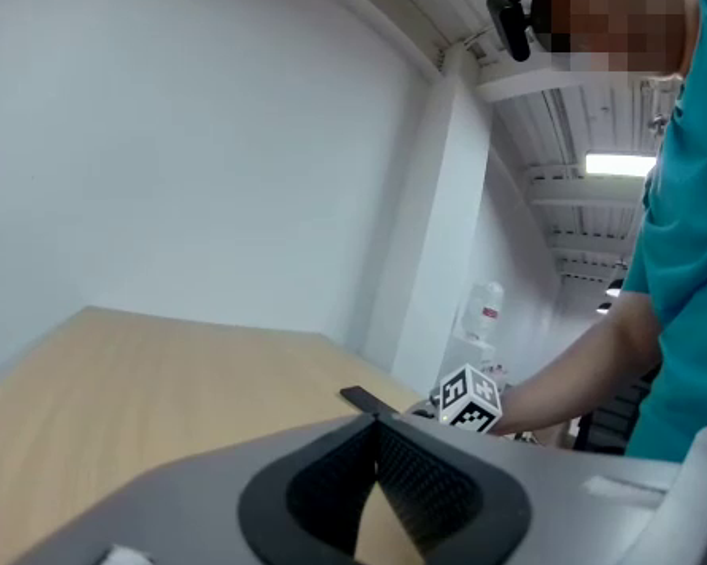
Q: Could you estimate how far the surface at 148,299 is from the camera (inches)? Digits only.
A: 28.5
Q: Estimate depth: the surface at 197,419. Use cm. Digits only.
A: 34.1
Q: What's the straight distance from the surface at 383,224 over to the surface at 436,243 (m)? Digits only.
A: 0.303
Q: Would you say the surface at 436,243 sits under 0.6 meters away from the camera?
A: No.
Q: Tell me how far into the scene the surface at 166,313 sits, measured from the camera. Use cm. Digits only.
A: 76.7
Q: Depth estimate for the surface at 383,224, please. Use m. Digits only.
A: 1.300
